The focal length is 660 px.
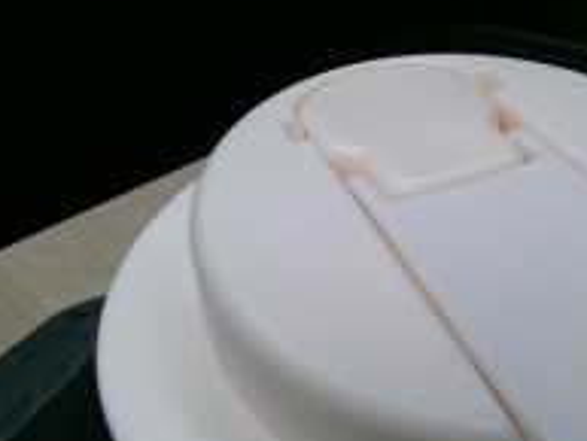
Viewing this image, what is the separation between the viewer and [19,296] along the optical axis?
0.517m

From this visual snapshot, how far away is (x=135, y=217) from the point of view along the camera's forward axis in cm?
59.2

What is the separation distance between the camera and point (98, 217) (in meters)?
0.599

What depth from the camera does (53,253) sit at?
22.00 inches

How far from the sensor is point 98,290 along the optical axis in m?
0.508

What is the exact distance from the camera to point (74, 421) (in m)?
0.073

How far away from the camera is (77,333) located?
0.080 meters

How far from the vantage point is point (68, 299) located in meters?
0.504
